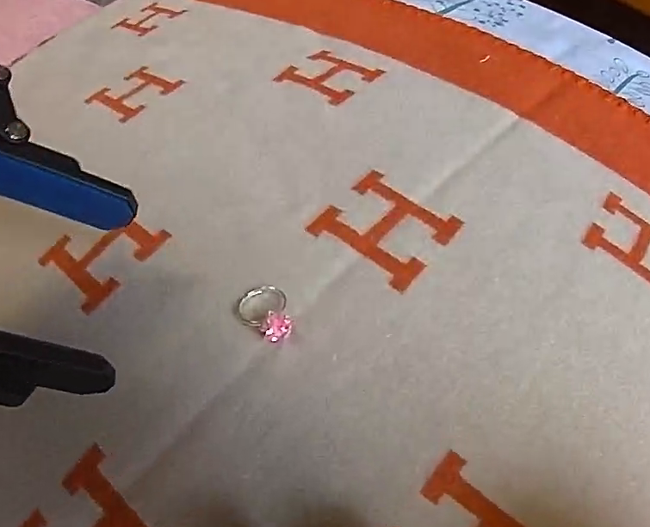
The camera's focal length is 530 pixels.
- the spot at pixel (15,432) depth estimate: 14.8 cm
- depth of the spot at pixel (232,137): 23.6 cm
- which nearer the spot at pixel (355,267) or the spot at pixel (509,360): the spot at pixel (509,360)
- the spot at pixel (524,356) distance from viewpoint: 15.9 cm
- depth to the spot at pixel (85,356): 12.6 cm
